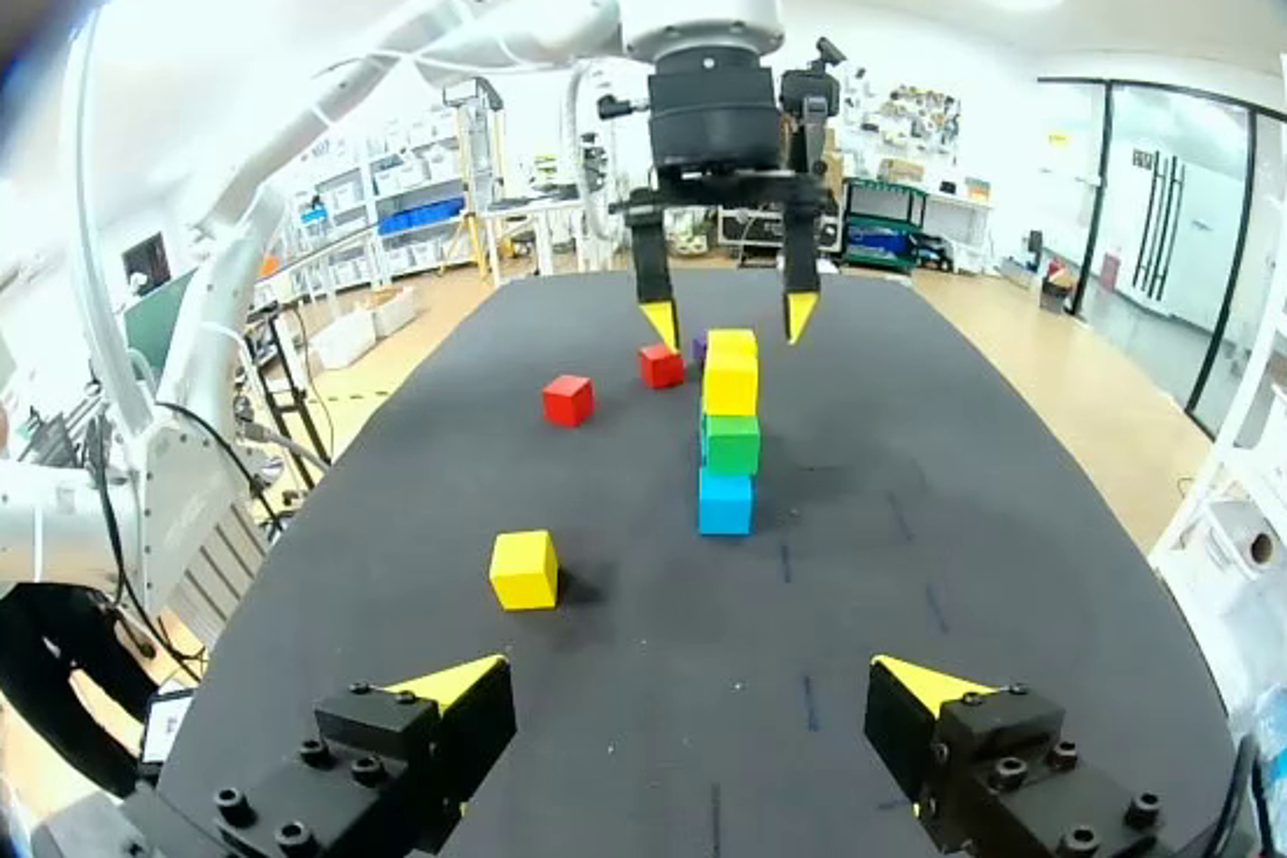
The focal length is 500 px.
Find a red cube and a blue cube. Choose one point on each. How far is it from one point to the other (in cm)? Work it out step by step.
Red cube: at (570, 392), depth ≈ 37.4 cm
Blue cube: at (726, 497), depth ≈ 28.1 cm
Offset in the image plane ≈ 14.5 cm
Depth offset = 37.4 - 28.1 = 9.3 cm
Total distance = sqrt(offset in the image plane^2 + depth offset^2) = sqrt(14.5^2 + 9.3^2) = 17.2 cm
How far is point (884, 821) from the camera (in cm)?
16.5
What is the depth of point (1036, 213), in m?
3.400
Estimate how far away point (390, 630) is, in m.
0.234
